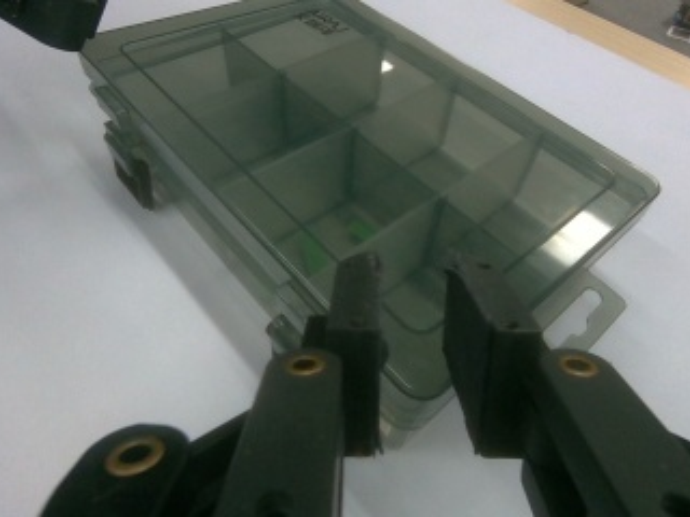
<question>depth check: the point at [98, 330] vs the point at [481, 52], which is farther
a: the point at [481, 52] b: the point at [98, 330]</question>
<answer>a</answer>
<question>depth check: the point at [80, 380] vs the point at [365, 22], which is farther
a: the point at [365, 22] b: the point at [80, 380]</question>
<answer>a</answer>
<question>depth check: the point at [244, 304] vs the point at [227, 438], which is farther
a: the point at [227, 438] b: the point at [244, 304]</question>
<answer>b</answer>
<question>The point at [298, 179] is how far from the camera?
a: 0.125 meters b: 0.085 meters c: 0.270 meters d: 0.183 meters</question>
<answer>d</answer>
